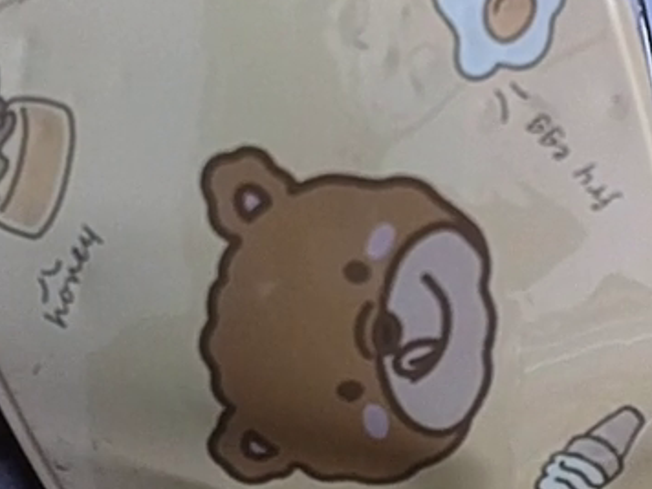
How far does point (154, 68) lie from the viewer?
77mm

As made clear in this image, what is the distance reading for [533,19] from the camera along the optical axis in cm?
7.6

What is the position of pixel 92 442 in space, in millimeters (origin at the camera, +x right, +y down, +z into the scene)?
(-37, 31, 90)

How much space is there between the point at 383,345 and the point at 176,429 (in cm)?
3.4

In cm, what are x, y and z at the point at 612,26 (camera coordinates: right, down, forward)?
(4.0, -3.1, 7.7)

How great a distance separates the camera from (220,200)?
0.081 metres

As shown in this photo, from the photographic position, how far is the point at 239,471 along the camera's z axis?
9.0 centimetres

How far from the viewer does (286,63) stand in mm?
76

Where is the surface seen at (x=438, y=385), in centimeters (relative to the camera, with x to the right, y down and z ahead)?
(1.6, 2.1, 8.7)

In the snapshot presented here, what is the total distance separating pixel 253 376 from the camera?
0.283ft

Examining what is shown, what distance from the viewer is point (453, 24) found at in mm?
76

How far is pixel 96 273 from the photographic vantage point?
0.273 ft

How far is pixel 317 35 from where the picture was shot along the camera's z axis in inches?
2.98

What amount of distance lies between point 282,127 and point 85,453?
60 mm

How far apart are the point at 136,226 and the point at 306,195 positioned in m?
0.024

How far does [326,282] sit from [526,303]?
0.095ft

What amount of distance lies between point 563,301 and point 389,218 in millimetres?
29
